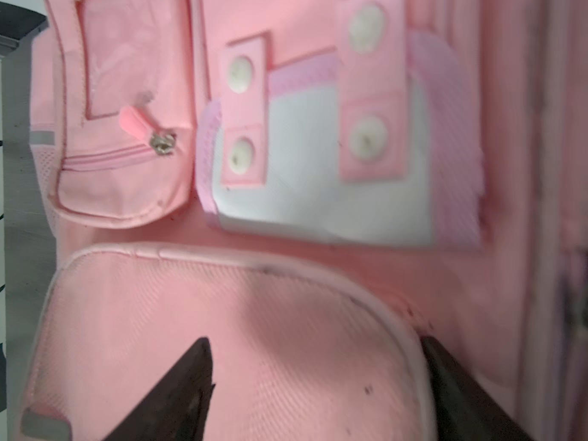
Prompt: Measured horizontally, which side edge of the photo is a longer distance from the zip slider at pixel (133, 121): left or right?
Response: right

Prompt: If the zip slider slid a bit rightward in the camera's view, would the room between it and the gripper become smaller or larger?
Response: smaller

